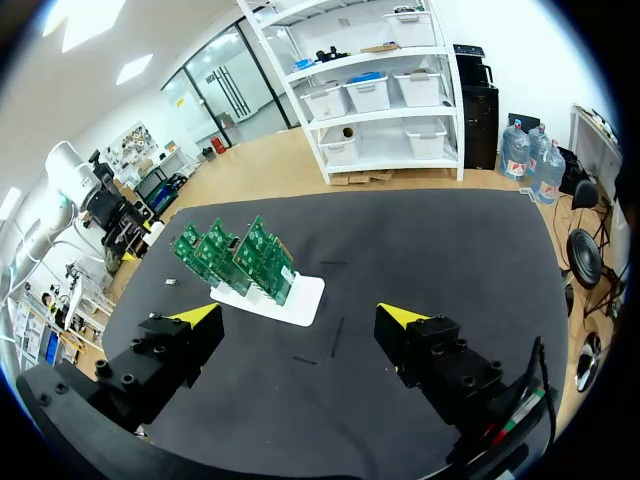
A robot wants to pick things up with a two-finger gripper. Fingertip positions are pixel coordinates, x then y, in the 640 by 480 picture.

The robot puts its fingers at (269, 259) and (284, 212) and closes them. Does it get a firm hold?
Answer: No

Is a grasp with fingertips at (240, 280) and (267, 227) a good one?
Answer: Yes

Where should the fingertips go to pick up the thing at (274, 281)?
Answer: [[244, 279], [266, 228]]

